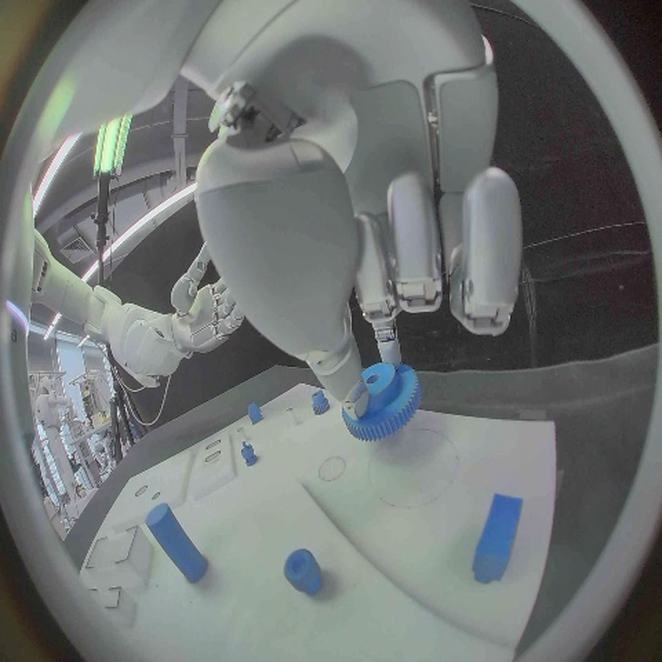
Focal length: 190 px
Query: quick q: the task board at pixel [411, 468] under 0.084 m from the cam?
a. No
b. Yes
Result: a
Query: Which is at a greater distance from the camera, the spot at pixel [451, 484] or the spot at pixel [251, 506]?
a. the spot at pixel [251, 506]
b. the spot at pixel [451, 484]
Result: a
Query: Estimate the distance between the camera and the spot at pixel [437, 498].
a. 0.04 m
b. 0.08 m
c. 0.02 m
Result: b
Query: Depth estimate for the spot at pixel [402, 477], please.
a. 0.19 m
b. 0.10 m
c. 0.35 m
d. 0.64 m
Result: b
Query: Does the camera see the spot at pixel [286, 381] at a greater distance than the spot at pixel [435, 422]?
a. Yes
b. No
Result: a
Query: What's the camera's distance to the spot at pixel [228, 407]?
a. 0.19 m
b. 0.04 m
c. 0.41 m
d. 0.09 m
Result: c
